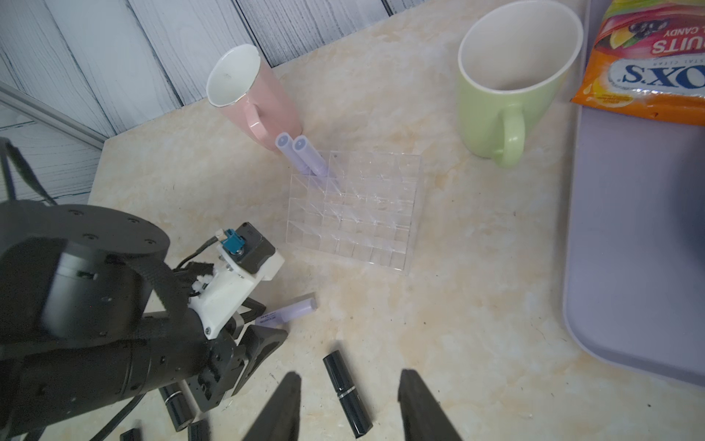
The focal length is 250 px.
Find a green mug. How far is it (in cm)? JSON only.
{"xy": [520, 48], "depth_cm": 22.0}
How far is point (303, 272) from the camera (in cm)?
31.9
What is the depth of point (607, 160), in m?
0.232
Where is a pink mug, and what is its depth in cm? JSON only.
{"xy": [258, 101], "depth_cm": 29.2}
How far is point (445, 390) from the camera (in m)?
0.235
